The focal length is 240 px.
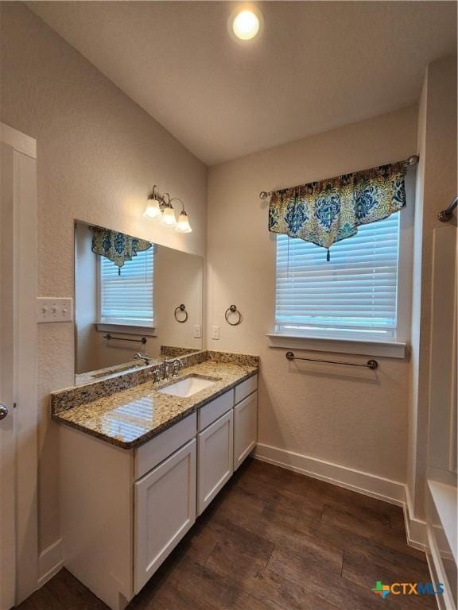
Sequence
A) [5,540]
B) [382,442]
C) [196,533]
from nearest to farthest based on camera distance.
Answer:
[5,540] < [196,533] < [382,442]

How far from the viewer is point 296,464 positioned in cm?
200

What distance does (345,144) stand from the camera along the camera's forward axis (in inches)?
71.2

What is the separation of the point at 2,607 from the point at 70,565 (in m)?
0.25

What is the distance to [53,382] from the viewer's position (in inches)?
48.0

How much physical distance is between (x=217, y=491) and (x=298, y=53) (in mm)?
2583

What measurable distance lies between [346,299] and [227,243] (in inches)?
44.6

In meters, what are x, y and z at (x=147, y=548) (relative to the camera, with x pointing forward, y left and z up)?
(1.07, 0.36, -1.07)

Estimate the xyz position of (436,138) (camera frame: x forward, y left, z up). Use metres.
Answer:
(1.32, -1.12, 0.90)

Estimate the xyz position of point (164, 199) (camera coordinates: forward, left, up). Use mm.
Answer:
(1861, 494, 803)

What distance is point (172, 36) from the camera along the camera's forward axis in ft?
3.96

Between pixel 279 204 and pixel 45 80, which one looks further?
pixel 279 204

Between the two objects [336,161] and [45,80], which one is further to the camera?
[336,161]

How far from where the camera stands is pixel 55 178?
1.21 meters

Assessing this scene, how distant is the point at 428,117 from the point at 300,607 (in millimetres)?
2508

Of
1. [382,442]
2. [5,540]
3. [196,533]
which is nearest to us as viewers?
[5,540]

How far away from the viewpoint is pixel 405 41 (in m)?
1.21

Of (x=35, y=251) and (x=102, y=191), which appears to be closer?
(x=35, y=251)

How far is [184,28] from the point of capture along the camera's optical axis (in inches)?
45.8

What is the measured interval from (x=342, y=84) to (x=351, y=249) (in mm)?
1002

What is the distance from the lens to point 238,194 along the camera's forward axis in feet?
7.26

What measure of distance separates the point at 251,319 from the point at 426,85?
181cm

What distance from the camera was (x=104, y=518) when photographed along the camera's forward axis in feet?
3.53
